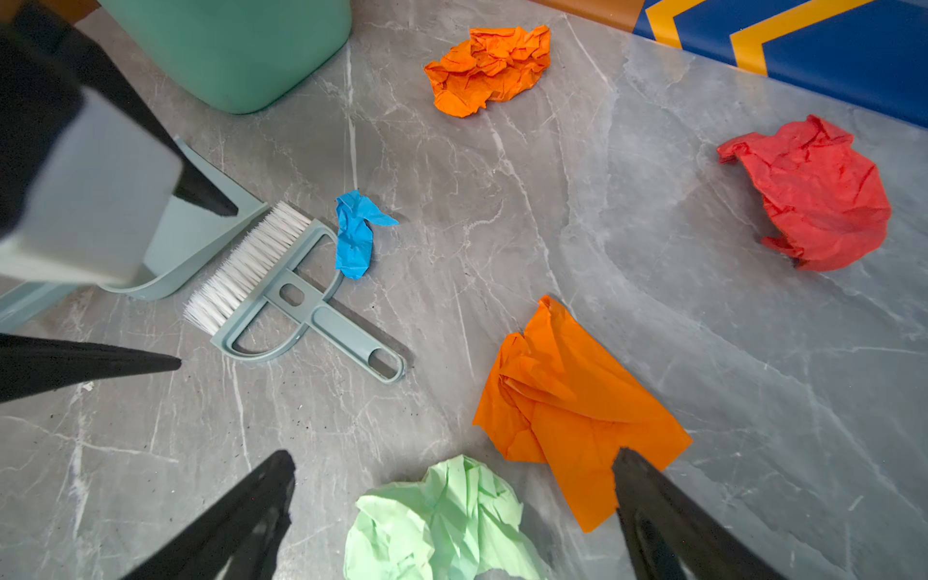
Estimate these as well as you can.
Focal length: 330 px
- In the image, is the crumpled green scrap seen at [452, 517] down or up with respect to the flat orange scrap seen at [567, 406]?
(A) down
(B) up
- (A) down
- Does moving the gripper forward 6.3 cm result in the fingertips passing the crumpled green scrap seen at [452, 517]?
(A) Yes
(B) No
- (A) Yes
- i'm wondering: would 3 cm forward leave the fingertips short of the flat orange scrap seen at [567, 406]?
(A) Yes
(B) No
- (A) Yes
